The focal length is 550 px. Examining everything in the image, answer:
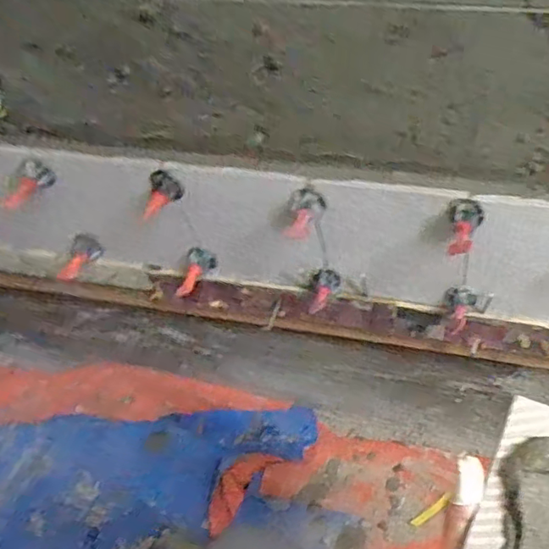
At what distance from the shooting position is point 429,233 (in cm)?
53.0

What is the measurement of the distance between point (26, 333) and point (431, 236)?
0.782 m

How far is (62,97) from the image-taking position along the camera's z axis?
2.000 feet

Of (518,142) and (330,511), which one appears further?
(330,511)

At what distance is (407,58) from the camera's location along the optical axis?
434 millimetres

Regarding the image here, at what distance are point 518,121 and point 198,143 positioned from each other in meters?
0.304

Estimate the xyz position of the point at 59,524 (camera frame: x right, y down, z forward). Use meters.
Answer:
(-0.348, 0.426, 0.948)

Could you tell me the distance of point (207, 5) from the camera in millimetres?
492

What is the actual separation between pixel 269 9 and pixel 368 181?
0.496ft

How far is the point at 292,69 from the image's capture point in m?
0.488

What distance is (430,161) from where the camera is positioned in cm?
48.4

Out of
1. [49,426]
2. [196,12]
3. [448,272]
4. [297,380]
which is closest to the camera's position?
[196,12]

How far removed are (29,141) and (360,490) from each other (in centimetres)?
63.6

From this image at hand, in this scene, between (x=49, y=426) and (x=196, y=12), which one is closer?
(x=196, y=12)

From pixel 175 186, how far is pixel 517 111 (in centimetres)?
33.1

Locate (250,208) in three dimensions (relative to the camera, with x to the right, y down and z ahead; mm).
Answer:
(-17, -63, 635)

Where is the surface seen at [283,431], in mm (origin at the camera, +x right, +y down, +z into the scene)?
(21, 278, 941)

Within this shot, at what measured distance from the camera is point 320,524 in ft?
2.688

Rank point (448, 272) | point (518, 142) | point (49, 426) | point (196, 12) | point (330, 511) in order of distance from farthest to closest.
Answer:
point (49, 426) → point (330, 511) → point (448, 272) → point (196, 12) → point (518, 142)

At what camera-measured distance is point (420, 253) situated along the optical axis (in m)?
0.554

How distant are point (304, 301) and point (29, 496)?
0.671m

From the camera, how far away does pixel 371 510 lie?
81.6 cm

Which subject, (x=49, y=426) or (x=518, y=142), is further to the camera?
(x=49, y=426)
